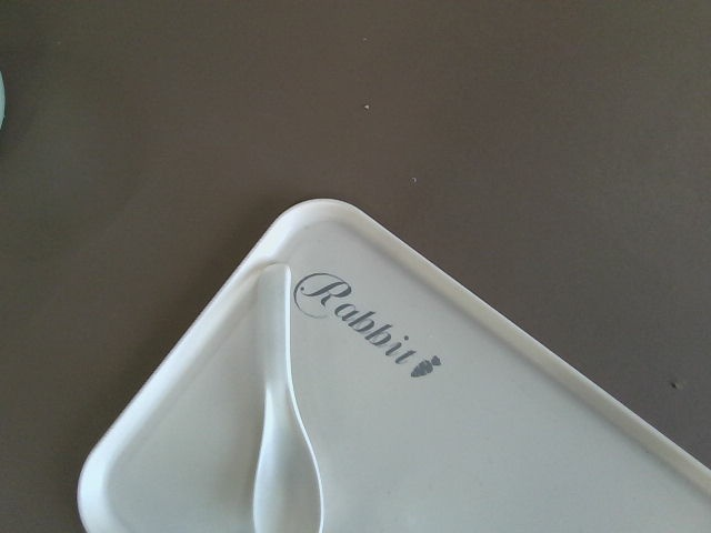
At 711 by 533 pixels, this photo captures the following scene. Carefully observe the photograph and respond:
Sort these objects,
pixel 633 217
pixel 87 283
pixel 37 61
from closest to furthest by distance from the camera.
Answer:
1. pixel 633 217
2. pixel 87 283
3. pixel 37 61

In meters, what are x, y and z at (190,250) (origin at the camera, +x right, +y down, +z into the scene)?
(-0.096, -0.008, 0.296)

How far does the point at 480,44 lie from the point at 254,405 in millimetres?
242

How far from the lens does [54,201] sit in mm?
308

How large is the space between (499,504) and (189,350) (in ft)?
0.593

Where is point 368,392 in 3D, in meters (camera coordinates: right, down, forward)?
(0.006, 0.068, 0.274)

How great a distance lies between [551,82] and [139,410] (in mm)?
293

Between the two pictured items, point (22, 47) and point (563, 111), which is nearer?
point (563, 111)

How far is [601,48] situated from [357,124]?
14.6 centimetres

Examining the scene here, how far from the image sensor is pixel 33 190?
31.1cm

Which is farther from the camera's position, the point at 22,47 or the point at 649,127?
the point at 22,47

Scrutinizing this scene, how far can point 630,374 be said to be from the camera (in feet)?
0.871

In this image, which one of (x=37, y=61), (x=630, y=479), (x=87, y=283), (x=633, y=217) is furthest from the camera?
(x=37, y=61)

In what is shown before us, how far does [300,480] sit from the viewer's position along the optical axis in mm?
271

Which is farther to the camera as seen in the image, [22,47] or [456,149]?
[22,47]

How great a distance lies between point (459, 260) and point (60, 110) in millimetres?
259

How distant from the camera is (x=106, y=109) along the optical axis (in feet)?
1.031

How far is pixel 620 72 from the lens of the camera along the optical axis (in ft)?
0.948

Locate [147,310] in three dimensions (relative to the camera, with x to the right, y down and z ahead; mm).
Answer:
(-120, 26, 293)

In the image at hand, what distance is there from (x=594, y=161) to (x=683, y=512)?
185 millimetres

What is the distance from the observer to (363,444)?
0.270m

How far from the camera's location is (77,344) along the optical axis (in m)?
0.294

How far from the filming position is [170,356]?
275 millimetres
